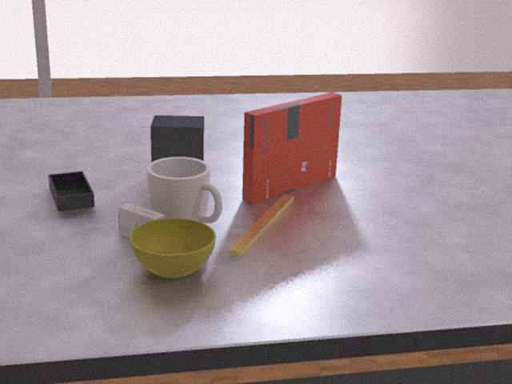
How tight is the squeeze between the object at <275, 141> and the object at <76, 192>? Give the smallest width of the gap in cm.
21 centimetres
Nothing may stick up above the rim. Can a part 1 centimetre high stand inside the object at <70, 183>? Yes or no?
Yes
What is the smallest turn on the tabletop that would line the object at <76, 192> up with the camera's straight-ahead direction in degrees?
23°
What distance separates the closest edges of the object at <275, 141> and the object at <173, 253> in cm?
16 centimetres
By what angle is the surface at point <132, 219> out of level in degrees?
90°
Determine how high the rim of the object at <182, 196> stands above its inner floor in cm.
7 centimetres
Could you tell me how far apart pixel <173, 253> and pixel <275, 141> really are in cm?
25 centimetres
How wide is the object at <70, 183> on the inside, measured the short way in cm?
4 centimetres
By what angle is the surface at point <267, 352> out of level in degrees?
90°
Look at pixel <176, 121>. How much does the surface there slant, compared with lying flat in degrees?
0°
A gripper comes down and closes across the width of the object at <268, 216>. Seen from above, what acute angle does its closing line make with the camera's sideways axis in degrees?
21°
